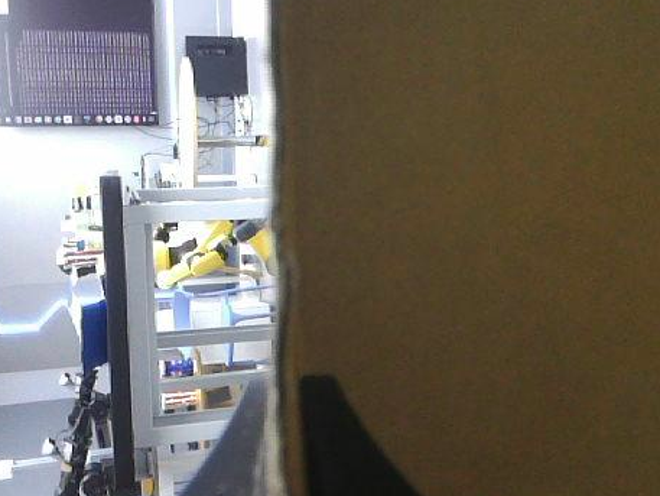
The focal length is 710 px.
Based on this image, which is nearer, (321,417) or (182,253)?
(321,417)

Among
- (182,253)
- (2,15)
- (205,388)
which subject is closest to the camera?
(205,388)

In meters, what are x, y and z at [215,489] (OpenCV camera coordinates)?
(-0.013, 0.028, 0.082)

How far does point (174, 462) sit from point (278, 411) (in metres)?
1.798

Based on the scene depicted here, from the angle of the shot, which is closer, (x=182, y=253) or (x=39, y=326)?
(x=182, y=253)

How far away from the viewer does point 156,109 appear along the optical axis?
4.698 m

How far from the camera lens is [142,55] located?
181.54 inches

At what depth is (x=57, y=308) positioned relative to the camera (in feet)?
15.733

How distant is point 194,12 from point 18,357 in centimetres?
261.4

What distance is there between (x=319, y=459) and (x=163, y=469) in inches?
71.38

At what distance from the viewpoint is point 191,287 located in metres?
3.550

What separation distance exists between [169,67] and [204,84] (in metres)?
0.375

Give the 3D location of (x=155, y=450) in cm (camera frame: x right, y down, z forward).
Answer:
(-42.5, 49.2, 172.3)

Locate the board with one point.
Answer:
[523,220]

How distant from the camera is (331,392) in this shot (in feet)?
0.356

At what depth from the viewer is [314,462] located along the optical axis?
0.298 feet

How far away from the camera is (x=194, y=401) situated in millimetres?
2270

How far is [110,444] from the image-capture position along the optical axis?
1.708m
